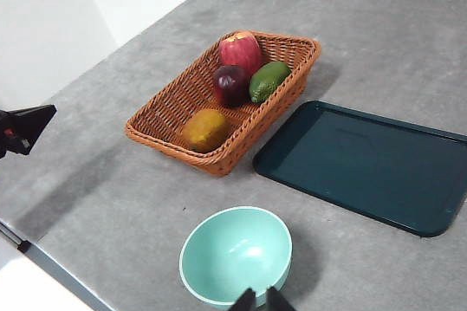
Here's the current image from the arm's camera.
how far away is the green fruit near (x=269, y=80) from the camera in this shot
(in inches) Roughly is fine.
About 23 inches.
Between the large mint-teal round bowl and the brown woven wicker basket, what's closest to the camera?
The large mint-teal round bowl.
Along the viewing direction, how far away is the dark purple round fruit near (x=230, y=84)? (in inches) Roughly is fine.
About 23 inches.
